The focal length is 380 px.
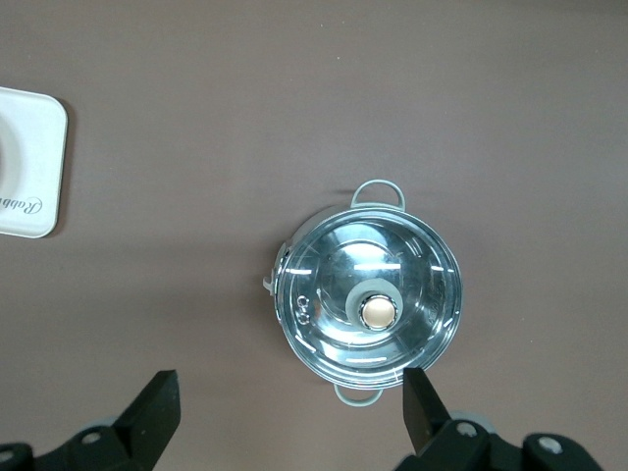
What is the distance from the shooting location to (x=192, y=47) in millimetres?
579

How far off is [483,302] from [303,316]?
321mm

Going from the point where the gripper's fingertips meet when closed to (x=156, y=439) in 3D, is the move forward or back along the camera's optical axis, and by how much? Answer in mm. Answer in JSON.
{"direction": "back", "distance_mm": 36}

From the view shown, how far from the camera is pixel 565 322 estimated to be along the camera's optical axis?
0.641 metres

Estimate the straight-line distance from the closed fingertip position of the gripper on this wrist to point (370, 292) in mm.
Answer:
292

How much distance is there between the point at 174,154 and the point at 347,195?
281 mm

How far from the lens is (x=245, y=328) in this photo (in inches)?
24.54

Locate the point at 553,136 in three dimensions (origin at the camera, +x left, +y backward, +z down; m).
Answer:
(-0.385, -0.611, -0.163)

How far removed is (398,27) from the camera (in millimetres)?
587

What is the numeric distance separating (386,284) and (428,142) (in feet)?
0.899

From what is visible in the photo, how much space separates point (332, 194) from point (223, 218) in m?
0.177

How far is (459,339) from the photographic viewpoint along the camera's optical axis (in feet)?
2.091

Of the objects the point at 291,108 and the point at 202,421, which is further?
the point at 202,421

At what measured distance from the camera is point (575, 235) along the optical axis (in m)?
0.627

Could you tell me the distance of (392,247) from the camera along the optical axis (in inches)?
22.31

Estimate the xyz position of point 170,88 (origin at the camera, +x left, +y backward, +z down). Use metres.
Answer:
(0.226, -0.583, -0.229)

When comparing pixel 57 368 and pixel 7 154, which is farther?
pixel 57 368

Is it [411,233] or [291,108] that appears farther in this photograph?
[291,108]

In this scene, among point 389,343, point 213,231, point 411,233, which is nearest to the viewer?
point 411,233

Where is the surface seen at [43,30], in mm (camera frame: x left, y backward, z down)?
(412, -569, -311)

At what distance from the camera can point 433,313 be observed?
20.64 inches

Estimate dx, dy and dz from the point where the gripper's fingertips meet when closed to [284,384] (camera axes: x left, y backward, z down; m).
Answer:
(0.043, -0.471, 0.187)

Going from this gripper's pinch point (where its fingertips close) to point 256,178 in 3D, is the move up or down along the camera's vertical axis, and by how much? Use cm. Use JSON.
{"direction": "up", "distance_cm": 15.3}

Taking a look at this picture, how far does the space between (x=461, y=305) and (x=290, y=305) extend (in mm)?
229

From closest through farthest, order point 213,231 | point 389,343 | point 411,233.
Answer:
point 411,233 < point 389,343 < point 213,231

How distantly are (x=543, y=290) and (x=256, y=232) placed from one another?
48.8 cm

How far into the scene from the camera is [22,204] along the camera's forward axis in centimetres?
58.5
